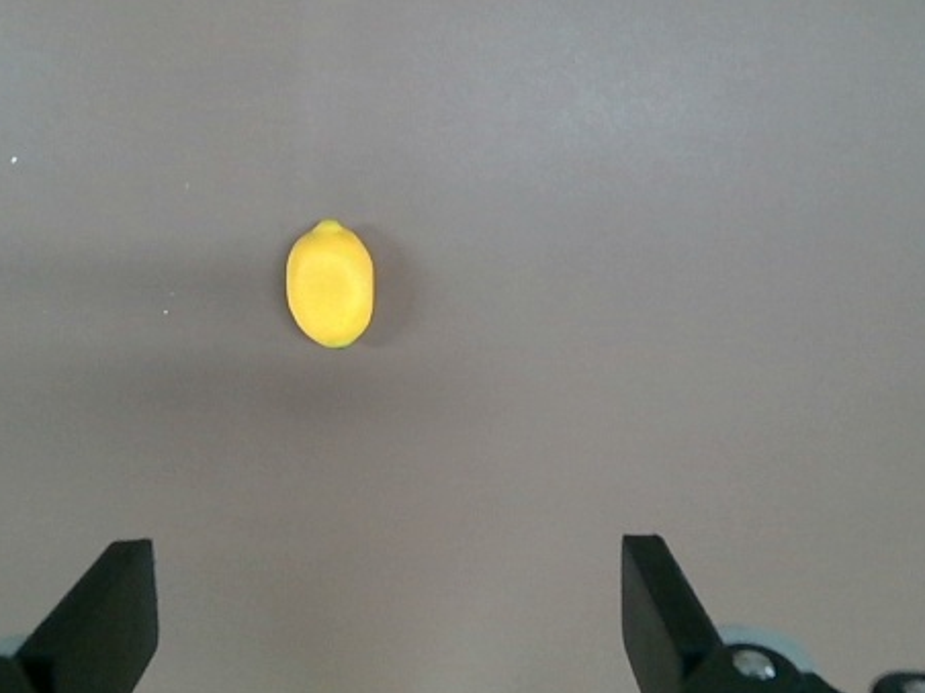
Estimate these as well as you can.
Measured at the fingertips, my distance to the smooth oval yellow lemon near <328, 268> is 393 mm.
